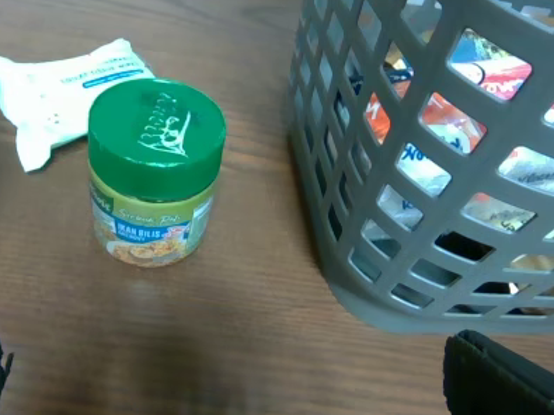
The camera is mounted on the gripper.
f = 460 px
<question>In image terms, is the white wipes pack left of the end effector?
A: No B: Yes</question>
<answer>B</answer>
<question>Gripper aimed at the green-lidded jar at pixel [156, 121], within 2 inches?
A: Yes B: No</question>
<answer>A</answer>
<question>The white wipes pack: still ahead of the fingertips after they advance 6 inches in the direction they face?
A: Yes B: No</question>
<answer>A</answer>
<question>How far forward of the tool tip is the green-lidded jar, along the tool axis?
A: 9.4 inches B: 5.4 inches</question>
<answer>B</answer>
